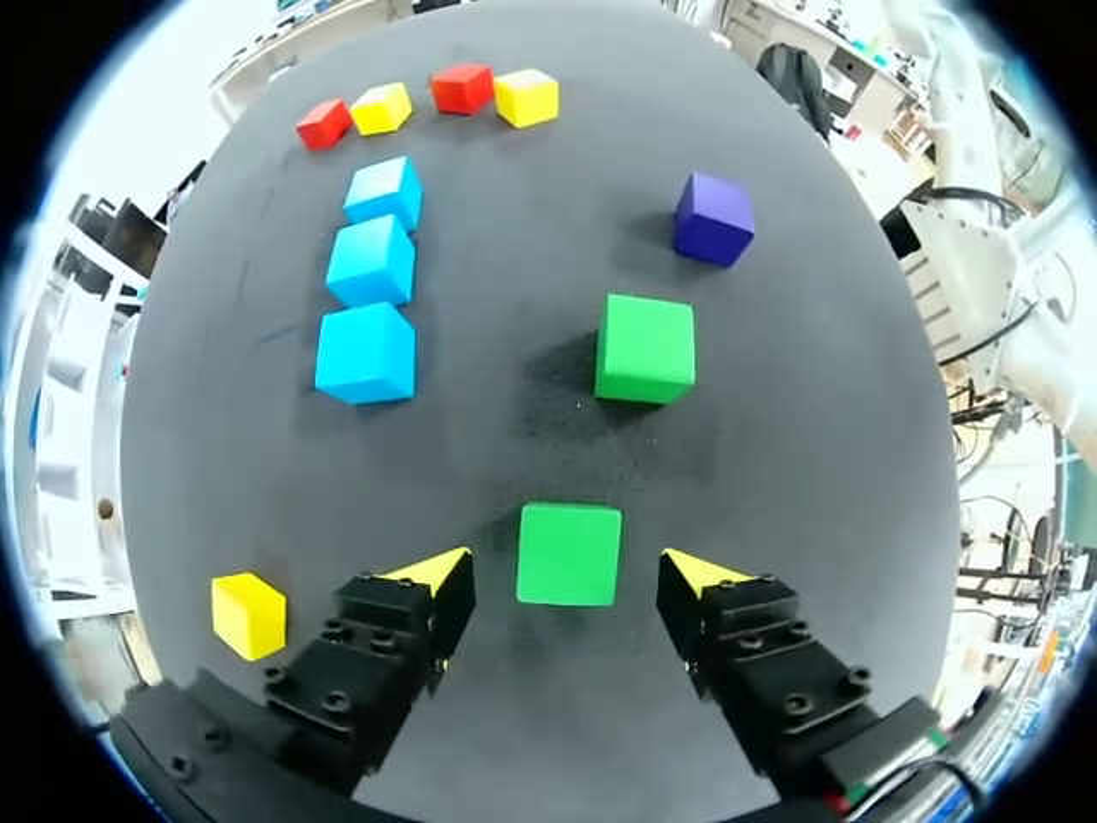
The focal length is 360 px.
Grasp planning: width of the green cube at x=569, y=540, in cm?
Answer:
3 cm
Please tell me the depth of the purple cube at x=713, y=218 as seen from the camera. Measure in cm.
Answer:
13 cm
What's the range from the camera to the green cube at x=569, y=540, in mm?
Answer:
102 mm
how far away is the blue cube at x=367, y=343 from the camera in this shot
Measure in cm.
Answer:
11 cm
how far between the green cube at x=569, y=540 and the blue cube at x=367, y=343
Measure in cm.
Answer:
9 cm
